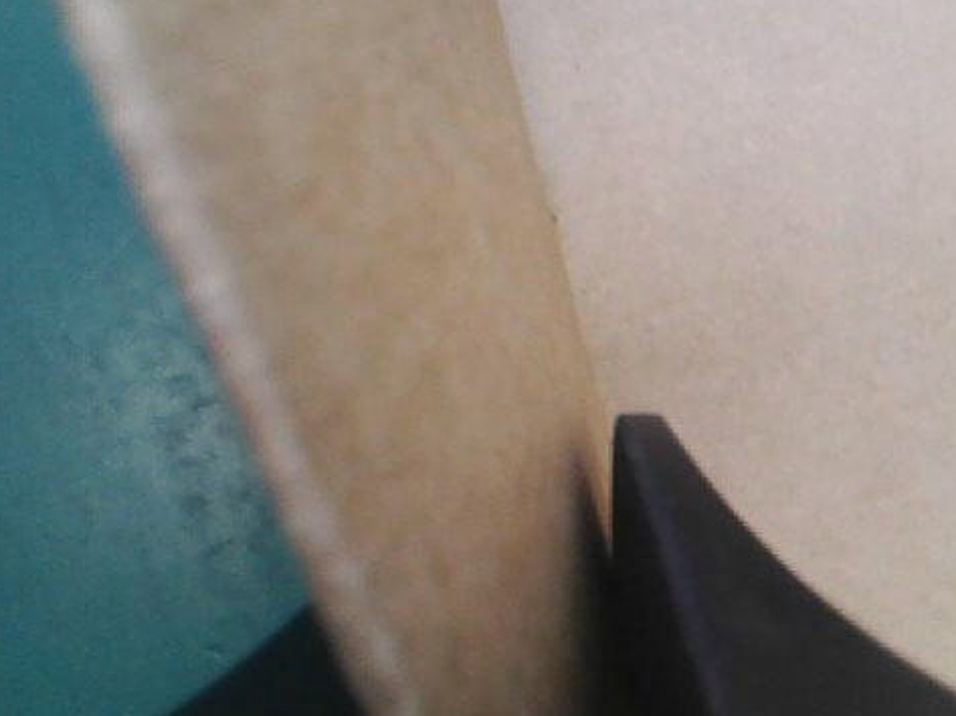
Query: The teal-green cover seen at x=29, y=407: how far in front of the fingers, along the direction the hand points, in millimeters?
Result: 57 mm ahead.
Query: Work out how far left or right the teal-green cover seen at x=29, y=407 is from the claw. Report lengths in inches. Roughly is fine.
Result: For the teal-green cover seen at x=29, y=407: 4 in left.
